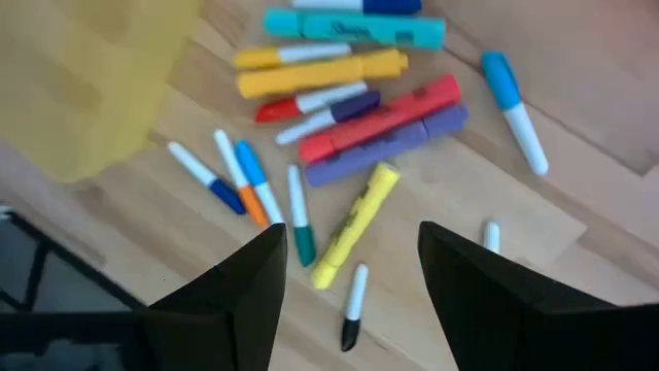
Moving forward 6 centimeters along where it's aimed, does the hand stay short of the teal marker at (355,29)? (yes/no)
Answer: Yes.
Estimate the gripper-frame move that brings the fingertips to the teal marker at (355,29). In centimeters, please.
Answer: Move the gripper 0.8 centimeters to the right, 7.3 centimeters up and 14.4 centimeters forward.
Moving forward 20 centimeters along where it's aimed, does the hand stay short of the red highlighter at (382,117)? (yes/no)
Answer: No.
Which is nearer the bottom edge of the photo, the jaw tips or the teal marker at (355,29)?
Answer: The jaw tips are closer to the bottom edge than the teal marker at (355,29).
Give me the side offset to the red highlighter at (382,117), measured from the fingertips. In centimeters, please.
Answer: About 2.7 centimeters to the right, I think.
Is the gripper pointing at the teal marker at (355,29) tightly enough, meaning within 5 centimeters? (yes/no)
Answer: No.
